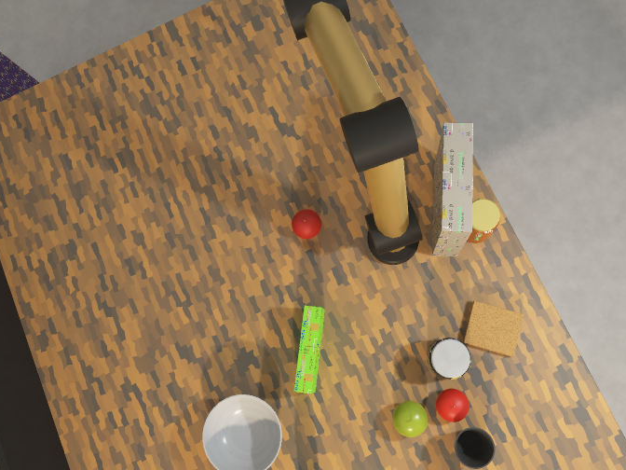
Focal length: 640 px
(1) Using depth, how far is the box at (493, 328) from point (231, 412) in feet? No need to be exact.
Solution: 2 feet
(2) What's the z-distance of the jar at (483, 220) from the camera in feet? No need to be exact.
Solution: 4 feet
(3) How far is point (103, 55) from me, looking through this camera in feet? No need to be exact.
Solution: 6 feet
